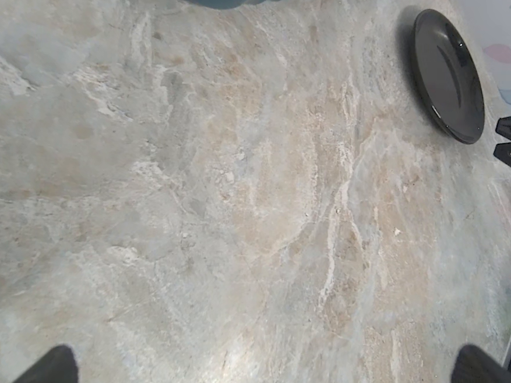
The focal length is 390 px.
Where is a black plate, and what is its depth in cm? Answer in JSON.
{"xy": [447, 80], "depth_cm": 45.1}
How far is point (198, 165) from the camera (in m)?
0.226
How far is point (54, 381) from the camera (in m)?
0.080
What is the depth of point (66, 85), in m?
0.190
